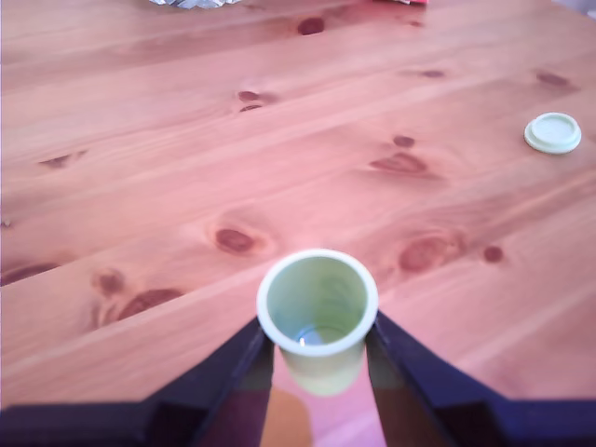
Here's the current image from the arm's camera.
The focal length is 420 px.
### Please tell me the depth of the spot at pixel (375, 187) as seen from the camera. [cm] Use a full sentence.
The spot at pixel (375, 187) sits 27.8 cm from the camera.

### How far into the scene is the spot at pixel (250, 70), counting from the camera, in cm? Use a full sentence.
The camera is separated from the spot at pixel (250, 70) by 36.7 cm.

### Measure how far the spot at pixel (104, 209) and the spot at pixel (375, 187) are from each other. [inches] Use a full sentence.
Going straight from the spot at pixel (104, 209) to the spot at pixel (375, 187) covers 6.7 in.

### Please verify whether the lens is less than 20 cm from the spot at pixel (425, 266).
no

